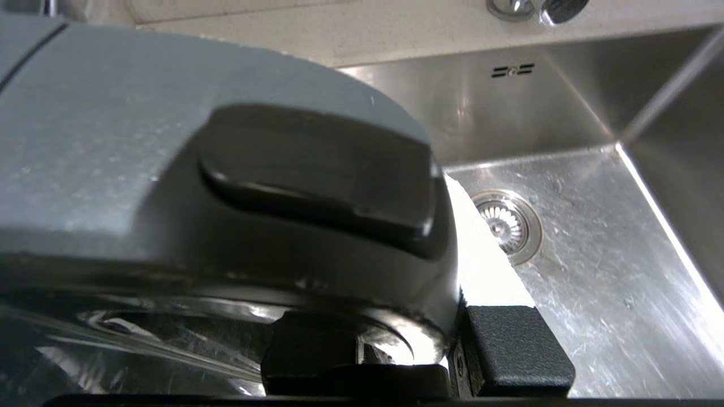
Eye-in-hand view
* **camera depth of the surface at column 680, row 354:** 0.456 meters
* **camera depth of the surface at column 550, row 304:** 0.480 meters
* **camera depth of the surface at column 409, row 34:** 0.382 meters
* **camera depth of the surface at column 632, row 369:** 0.447 meters
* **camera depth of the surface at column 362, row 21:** 0.382 meters
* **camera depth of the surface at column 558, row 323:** 0.468 meters
